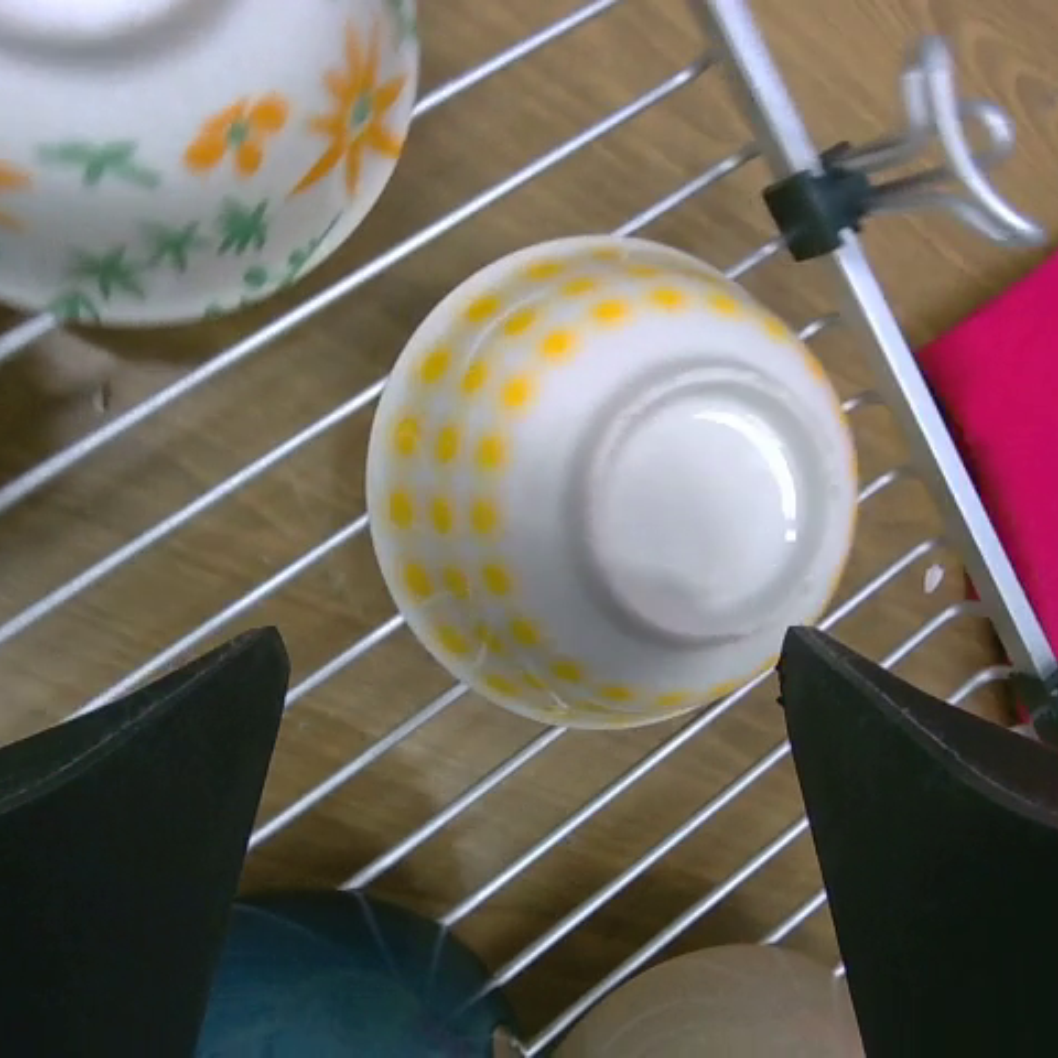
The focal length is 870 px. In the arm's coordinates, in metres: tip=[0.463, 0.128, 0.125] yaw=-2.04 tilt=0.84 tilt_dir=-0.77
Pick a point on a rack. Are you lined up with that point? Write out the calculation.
Rack: at (737, 54)
Where the gripper would land if it went straight down: (489, 620)
Error right in the image ~ 0.059 m
Error up in the image ~ 0.122 m
Image right, in the arm's axes = (cos(yaw), sin(yaw)) = (cos(-2.04), sin(-2.04)) = (-0.452, -0.892)
Image up, in the arm's axes = (-sin(yaw), cos(yaw)) = (0.892, -0.452)
Move = error right * image right + error up * image up = 0.059 * (-0.452, -0.892) + 0.122 * (0.892, -0.452) = (0.082, -0.108) m
New position = tip + move = (0.463, 0.128) + (0.082, -0.108) = (0.545, 0.020) m
Distance to move = sqrt(0.082**2 + (-0.108)**2) = 0.136 m
Lined up (within 0.02 m)? 0.136 >= 0.02, so no
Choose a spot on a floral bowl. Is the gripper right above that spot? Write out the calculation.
Floral bowl: at (104, 159)
Where the gripper would land if it went straight down: (489, 620)
Error right in the image ~ -0.066 m
Error up in the image ~ 0.081 m
Image right, in the arm's axes = (cos(yaw), sin(yaw)) = (cos(-2.04), sin(-2.04)) = (-0.452, -0.892)
Image up, in the arm's axes = (-sin(yaw), cos(yaw)) = (0.892, -0.452)
Move = error right * image right + error up * image up = -0.066 * (-0.452, -0.892) + 0.081 * (0.892, -0.452) = (0.102, 0.022) m
New position = tip + move = (0.463, 0.128) + (0.102, 0.022) = (0.565, 0.150) m
Distance to move = sqrt(0.102**2 + 0.022**2) = 0.104 m
Lined up (within 0.02 m)? 0.104 >= 0.02, so no
